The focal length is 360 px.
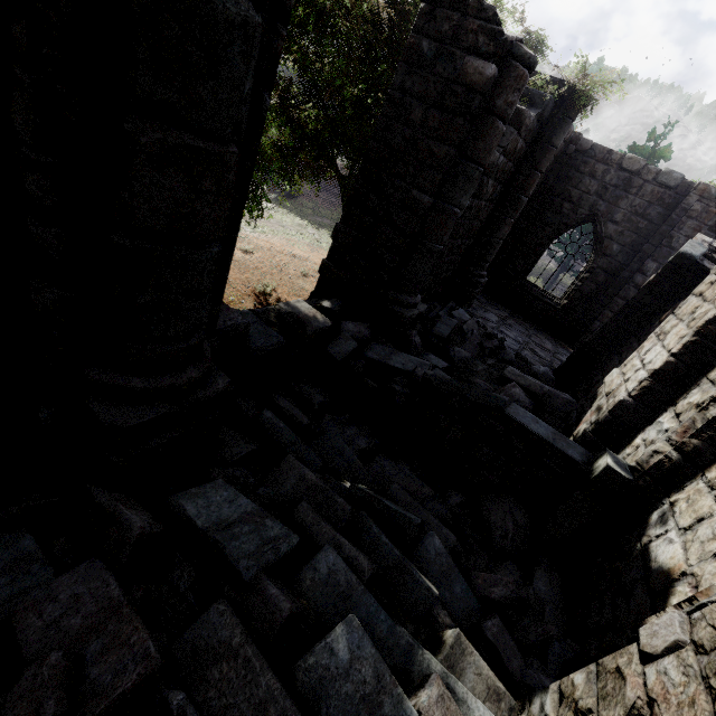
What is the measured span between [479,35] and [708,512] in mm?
5732

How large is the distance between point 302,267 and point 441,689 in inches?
430

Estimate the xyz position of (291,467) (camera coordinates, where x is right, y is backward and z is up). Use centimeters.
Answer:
(-64, -342, -104)

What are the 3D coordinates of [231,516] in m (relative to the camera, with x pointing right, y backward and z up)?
(-0.91, -2.57, -1.14)

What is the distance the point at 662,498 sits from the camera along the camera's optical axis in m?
3.76

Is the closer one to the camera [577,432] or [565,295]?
[577,432]

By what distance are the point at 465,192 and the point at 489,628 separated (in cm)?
541

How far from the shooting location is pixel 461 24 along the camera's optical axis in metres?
4.52

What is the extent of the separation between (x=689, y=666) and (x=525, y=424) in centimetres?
275

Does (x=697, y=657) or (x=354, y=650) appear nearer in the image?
(x=697, y=657)

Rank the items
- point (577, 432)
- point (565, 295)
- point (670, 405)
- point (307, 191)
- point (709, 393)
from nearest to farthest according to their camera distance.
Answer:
point (709, 393) < point (670, 405) < point (577, 432) < point (565, 295) < point (307, 191)

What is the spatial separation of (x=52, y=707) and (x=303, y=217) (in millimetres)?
17711

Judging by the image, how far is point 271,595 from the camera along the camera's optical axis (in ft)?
6.92

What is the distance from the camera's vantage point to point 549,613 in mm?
3791

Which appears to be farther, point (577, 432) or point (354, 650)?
point (577, 432)

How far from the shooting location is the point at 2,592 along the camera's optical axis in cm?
203

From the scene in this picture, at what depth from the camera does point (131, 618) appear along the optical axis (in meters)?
1.90

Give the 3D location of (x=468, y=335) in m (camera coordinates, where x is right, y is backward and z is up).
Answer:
(2.51, -8.16, 0.52)

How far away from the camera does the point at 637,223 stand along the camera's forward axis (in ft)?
39.3

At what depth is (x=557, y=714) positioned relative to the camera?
219cm

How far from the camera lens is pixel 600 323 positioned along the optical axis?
1255 cm

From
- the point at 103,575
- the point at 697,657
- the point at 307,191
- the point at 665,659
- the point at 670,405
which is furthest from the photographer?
the point at 307,191

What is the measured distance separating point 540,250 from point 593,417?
10.5 m
